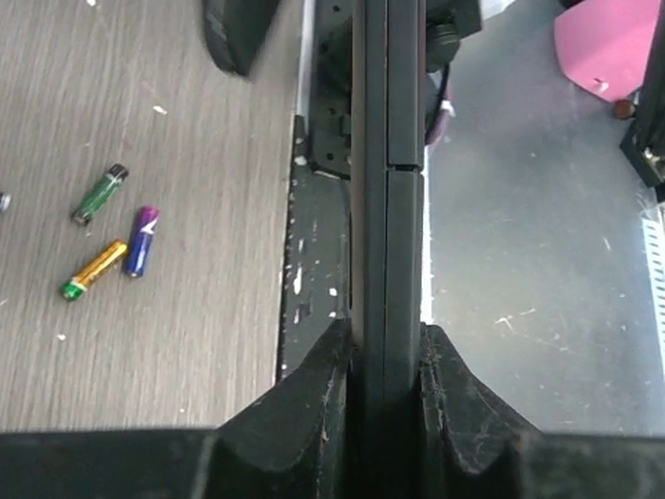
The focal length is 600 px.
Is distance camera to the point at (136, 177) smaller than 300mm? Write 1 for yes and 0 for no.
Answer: 0
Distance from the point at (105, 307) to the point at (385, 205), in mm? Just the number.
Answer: 288
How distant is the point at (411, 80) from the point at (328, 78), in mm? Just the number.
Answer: 387
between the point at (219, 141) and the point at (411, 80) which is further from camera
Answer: point at (219, 141)
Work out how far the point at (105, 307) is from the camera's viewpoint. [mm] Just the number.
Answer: 355
